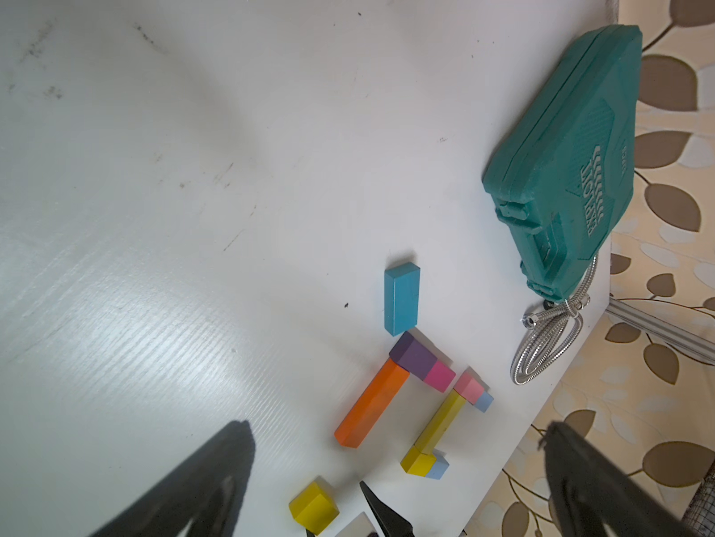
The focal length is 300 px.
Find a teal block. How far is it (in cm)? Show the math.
Pixel: (401, 276)
Edges: (402, 264), (402, 332)
Size in the image = 332 - 264 = 68 px
Actual size ≈ 6.1 cm
Depth = focal length * actual size / size in the image = 300 * 6.1 / 68 = 26.9 cm
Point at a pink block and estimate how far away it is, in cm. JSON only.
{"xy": [439, 377], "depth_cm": 35.4}
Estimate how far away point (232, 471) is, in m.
0.084
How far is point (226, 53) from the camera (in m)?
0.142
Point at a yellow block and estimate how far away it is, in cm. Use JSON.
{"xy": [451, 405], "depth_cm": 40.8}
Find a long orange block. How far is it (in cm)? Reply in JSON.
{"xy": [356, 426], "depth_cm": 29.1}
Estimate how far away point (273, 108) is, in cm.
16.2
